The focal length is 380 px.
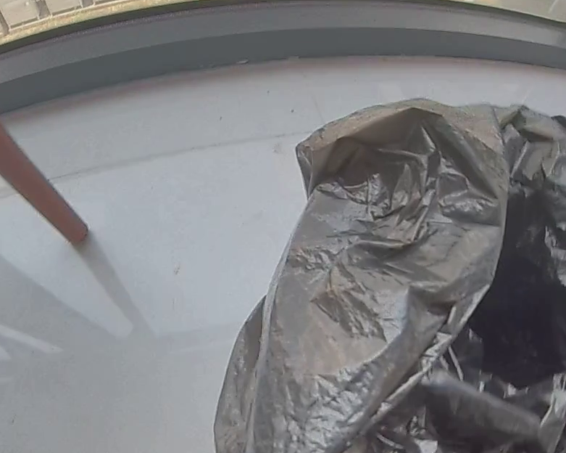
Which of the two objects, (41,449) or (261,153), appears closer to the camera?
(41,449)

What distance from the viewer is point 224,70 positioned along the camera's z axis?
1.708ft

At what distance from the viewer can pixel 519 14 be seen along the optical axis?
64.3cm

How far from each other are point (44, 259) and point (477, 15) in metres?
0.767

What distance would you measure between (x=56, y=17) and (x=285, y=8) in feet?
1.055

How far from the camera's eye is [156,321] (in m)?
0.347

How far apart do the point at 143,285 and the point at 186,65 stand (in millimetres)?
317

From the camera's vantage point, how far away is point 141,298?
13.98 inches

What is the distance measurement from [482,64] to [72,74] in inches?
25.27

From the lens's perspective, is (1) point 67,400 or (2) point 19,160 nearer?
(2) point 19,160

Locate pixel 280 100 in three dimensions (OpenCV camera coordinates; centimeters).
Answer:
(0.0, -16.8, 50.5)

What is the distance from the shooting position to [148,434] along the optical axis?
295 mm

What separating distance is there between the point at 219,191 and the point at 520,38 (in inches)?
23.63

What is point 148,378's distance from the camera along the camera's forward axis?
31.9cm

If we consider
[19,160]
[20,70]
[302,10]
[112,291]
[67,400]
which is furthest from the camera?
[302,10]

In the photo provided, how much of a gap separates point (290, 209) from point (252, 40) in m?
0.251

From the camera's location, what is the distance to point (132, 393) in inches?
12.23

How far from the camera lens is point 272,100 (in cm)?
50.3

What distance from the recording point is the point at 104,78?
471mm

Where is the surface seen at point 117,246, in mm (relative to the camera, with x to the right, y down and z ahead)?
(-175, 17, 378)

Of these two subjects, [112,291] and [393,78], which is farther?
[393,78]

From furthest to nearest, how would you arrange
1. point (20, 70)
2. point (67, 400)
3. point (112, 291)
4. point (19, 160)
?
point (20, 70) > point (112, 291) > point (67, 400) > point (19, 160)

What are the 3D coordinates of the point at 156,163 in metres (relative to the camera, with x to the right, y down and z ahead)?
(-0.146, -0.077, 0.433)
